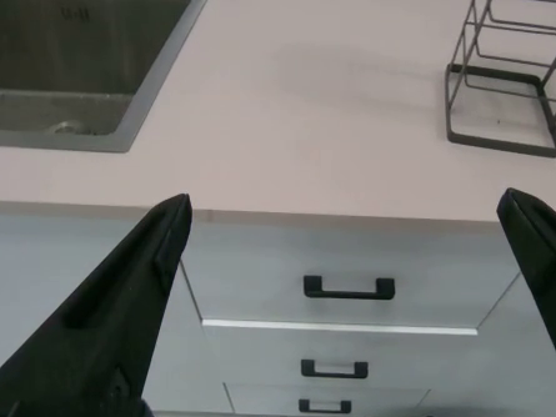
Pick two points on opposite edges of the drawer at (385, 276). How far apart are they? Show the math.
Actual span ≈ 35.1 cm
Edges: (187, 271), (511, 280)
Span in pixels = √((511 − 187)² + (280 − 271)²) = 324 px
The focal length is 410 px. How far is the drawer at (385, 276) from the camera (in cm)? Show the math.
Depth = focal length × actual span ÷ span in pixels = 410 × 35.1 ÷ 324 = 44.4 cm
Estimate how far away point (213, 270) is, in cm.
43.6
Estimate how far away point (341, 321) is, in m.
0.525
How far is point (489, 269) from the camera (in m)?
0.426
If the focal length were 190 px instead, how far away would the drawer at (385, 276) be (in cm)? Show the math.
Depth = focal length × actual span ÷ span in pixels = 190 × 35.1 ÷ 324 = 20.6 cm
